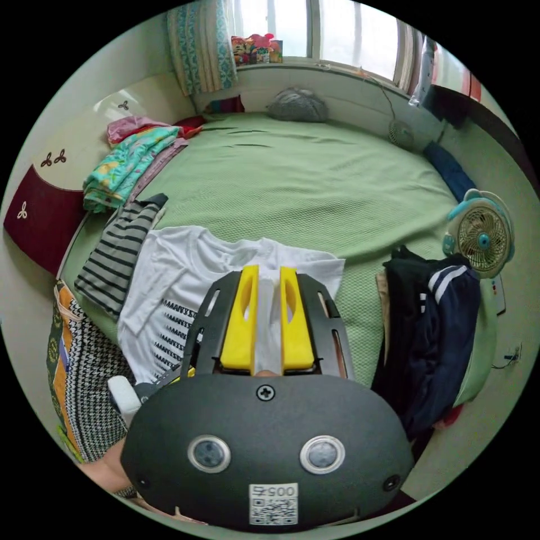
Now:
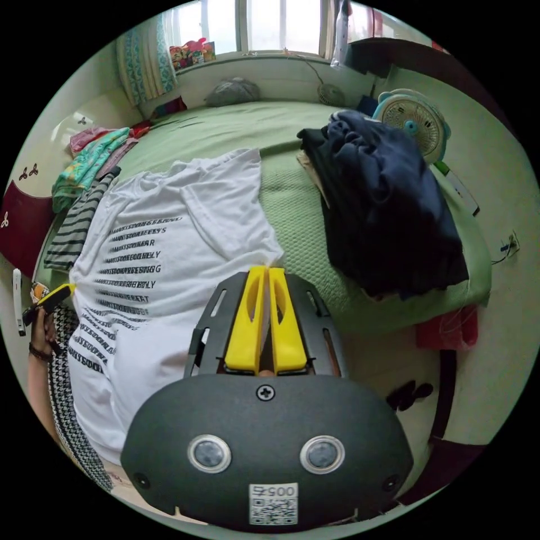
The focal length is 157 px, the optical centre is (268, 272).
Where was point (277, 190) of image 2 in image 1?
[349, 324]
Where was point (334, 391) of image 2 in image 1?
on the gripper
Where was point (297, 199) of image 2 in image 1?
[363, 342]
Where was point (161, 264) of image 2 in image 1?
hidden
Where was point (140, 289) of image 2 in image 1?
hidden
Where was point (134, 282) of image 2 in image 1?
hidden
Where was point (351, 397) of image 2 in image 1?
on the gripper
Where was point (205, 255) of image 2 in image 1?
hidden
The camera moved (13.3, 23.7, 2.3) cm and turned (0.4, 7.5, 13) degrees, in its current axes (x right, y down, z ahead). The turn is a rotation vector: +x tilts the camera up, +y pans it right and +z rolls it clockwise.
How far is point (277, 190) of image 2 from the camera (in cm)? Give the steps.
Same point in image 1: (349, 324)
Lens distortion: too large to triangulate
Depth ≈ 29.0 cm
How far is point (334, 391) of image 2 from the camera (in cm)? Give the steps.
Same point in image 1: it moves with the camera, so can't triangulate
Depth ≈ 4.3 cm
